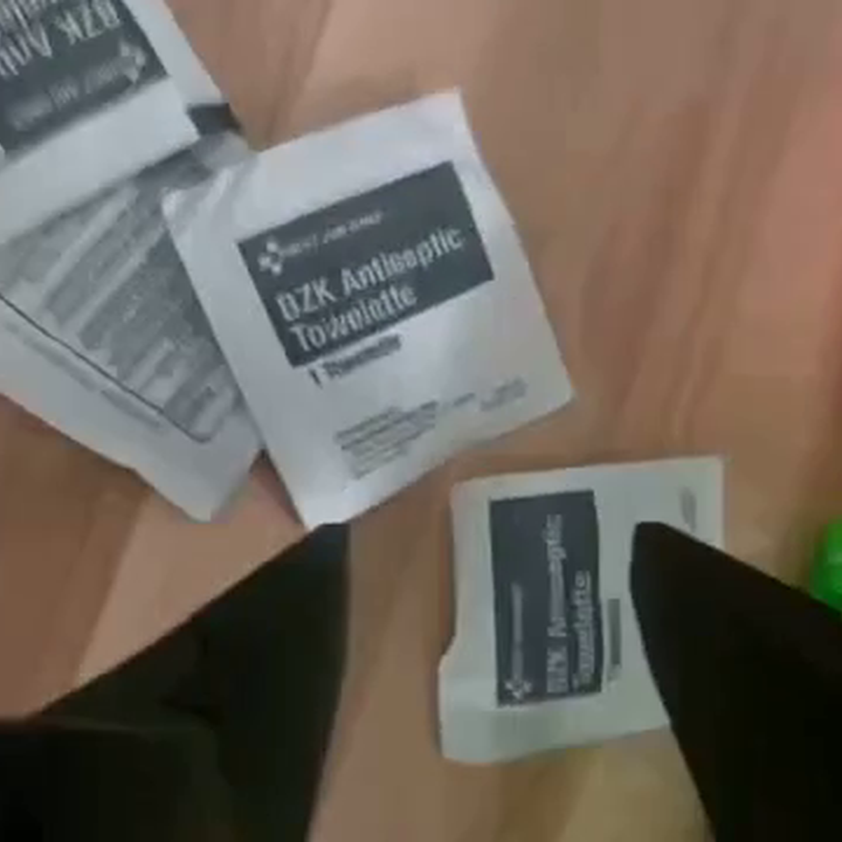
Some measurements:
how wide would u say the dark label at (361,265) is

around 2.1 cm

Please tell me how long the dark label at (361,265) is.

around 3.7 cm

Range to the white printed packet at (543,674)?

around 13.6 cm

